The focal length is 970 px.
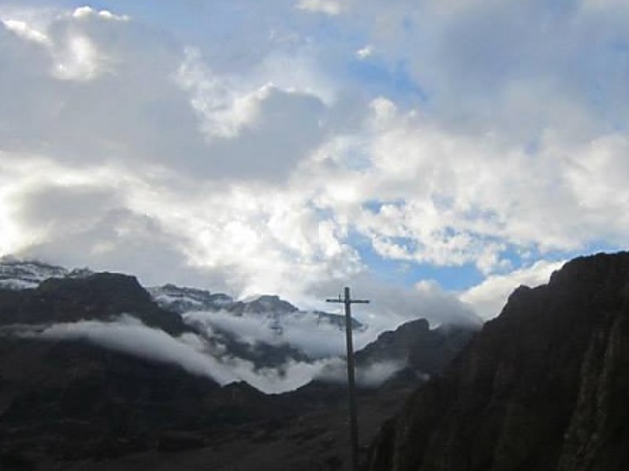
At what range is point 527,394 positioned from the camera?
61039mm

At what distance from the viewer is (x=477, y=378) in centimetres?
7137

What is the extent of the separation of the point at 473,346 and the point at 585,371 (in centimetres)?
2110

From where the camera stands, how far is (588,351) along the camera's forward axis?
55.0m

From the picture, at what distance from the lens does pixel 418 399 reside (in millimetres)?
77591

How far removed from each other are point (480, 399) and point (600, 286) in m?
13.4

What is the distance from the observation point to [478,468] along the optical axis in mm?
62310

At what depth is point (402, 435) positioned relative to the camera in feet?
251

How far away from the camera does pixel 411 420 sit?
7647cm

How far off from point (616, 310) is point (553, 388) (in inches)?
289

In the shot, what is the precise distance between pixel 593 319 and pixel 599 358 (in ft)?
25.6

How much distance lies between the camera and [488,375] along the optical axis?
7087cm

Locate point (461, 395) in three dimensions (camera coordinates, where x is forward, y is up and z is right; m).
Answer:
(72.11, -12.13, 11.12)

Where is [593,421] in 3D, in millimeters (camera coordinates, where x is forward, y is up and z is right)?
(49470, -9788, 14661)

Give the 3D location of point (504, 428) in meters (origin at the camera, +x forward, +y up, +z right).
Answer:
(60.42, -12.32, 12.10)

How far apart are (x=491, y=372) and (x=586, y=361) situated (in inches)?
665

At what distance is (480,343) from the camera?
7342cm
